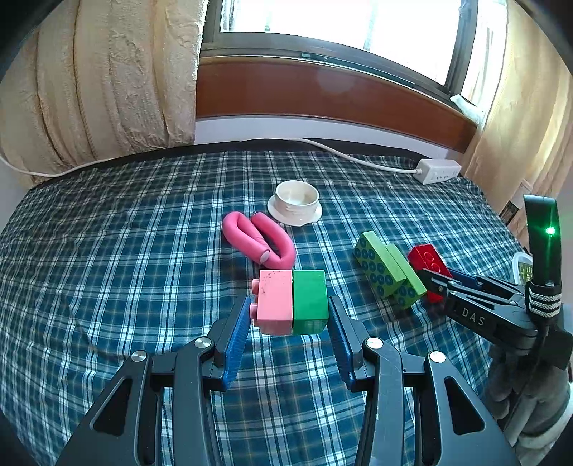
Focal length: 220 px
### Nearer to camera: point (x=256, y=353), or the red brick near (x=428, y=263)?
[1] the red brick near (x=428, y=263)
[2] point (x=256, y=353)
2

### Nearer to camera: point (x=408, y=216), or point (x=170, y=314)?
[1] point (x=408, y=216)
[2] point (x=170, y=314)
2

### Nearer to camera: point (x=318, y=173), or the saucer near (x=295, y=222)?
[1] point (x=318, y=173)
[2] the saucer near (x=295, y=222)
2

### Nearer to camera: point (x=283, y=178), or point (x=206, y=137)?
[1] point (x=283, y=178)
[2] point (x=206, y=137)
1

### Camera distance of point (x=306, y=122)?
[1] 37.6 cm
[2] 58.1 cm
1

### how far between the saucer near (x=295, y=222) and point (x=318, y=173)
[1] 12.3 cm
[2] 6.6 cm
1

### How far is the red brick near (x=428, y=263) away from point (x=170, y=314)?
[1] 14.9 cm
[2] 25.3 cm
2

